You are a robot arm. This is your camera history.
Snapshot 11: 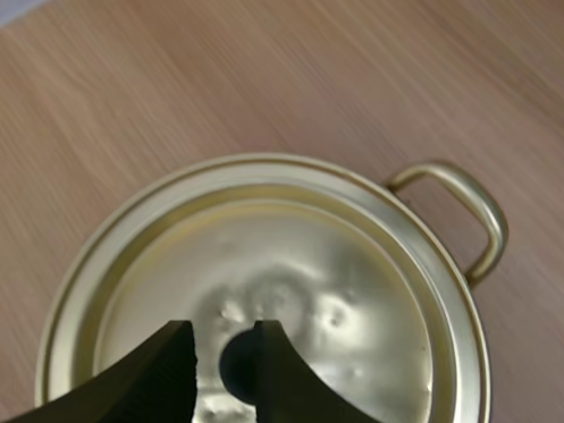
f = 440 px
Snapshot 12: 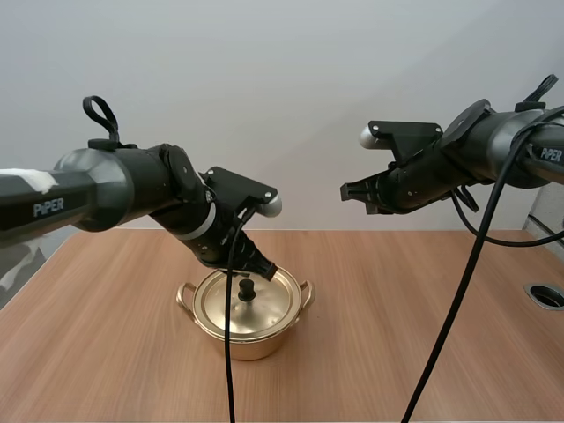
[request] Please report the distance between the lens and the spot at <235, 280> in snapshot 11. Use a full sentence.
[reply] The estimated depth of the spot at <235, 280> in snapshot 11 from the camera is 0.183 m.
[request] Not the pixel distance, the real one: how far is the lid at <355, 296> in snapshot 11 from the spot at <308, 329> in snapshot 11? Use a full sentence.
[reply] The lid at <355, 296> in snapshot 11 and the spot at <308, 329> in snapshot 11 sit about 0.023 m from each other.
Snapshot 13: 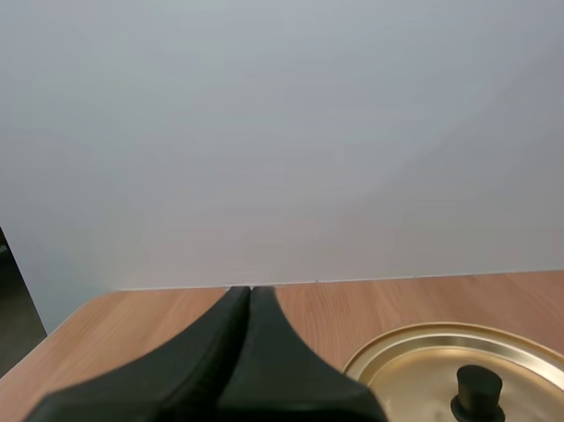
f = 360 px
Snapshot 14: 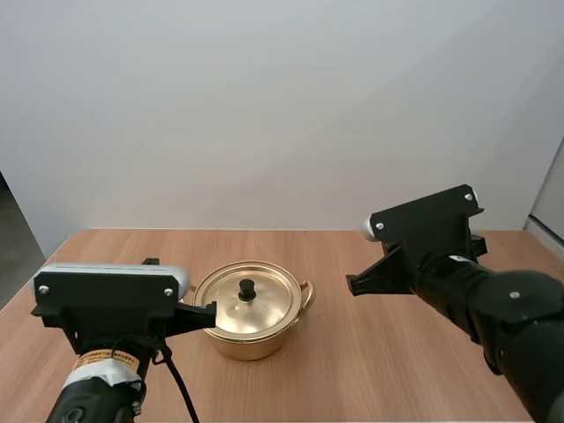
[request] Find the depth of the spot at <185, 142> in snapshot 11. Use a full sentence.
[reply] The z-distance from the camera to the spot at <185, 142> in snapshot 11 is 0.280 m.
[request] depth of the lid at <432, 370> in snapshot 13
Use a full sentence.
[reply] Along the camera's viewing axis, the lid at <432, 370> in snapshot 13 is 0.247 m out.
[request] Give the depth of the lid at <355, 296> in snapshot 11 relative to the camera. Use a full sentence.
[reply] The camera's distance to the lid at <355, 296> in snapshot 11 comes out to 0.179 m.
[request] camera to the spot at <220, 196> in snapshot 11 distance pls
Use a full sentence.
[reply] The camera sees the spot at <220, 196> in snapshot 11 at a depth of 0.192 m.
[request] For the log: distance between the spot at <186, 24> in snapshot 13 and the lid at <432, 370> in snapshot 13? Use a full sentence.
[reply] Between the spot at <186, 24> in snapshot 13 and the lid at <432, 370> in snapshot 13, the distance is 0.417 m.
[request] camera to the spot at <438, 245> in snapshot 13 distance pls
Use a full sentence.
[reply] The distance from the camera to the spot at <438, 245> in snapshot 13 is 0.481 m.
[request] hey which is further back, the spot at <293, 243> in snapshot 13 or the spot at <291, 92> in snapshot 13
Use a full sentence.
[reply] Depth comparison of the spot at <293, 243> in snapshot 13 and the spot at <291, 92> in snapshot 13: the farther is the spot at <293, 243> in snapshot 13.
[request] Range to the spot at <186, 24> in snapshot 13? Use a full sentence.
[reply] From the look of it, the spot at <186, 24> in snapshot 13 is 0.405 m from the camera.
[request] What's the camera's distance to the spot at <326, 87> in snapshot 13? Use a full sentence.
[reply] The estimated depth of the spot at <326, 87> in snapshot 13 from the camera is 0.418 m.
